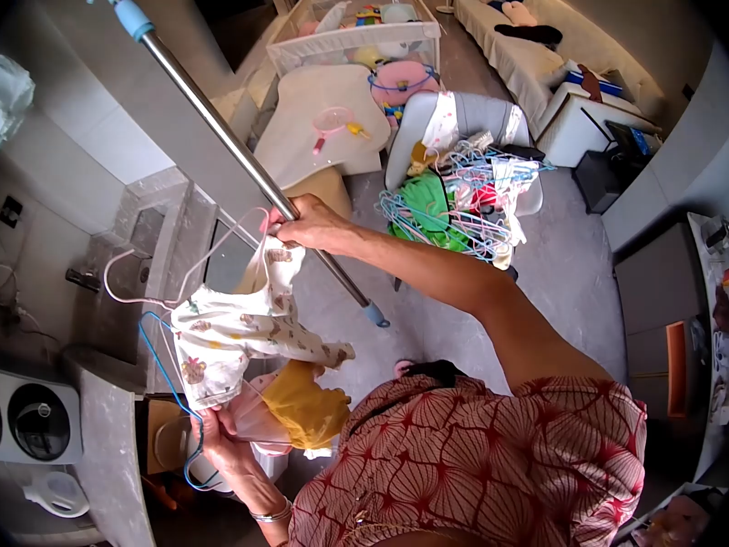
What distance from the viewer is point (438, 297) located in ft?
1.10

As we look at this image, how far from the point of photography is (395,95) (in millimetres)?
1310

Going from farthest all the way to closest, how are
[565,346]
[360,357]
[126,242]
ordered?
[360,357], [126,242], [565,346]

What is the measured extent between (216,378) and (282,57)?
2.05 m

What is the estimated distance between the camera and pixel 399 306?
4.397 feet

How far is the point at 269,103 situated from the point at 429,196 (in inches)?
60.98

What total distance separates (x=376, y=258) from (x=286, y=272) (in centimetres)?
13.7

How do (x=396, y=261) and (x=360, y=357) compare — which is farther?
(x=360, y=357)

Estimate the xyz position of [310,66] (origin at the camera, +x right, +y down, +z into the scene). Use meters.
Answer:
(-0.362, -1.433, 1.535)

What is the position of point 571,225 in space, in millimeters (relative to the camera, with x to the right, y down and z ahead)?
(1232, -281, 1315)

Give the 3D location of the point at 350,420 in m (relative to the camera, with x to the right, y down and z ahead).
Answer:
(-0.022, 0.247, 0.426)

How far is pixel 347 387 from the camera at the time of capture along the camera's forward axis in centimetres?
127.4

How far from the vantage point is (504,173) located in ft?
2.58

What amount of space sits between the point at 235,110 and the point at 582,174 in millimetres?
2064

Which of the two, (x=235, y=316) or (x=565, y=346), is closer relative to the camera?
(x=565, y=346)

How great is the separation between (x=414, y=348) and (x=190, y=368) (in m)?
1.14

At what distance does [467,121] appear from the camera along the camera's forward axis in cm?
83.5

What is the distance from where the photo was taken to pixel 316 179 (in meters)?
1.27

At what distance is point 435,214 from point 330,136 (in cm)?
75.4

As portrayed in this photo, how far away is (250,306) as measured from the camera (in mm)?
326

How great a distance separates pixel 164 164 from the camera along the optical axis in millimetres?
675

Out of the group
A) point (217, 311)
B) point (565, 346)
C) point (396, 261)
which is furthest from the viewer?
point (396, 261)

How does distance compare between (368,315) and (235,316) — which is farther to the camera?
(368,315)
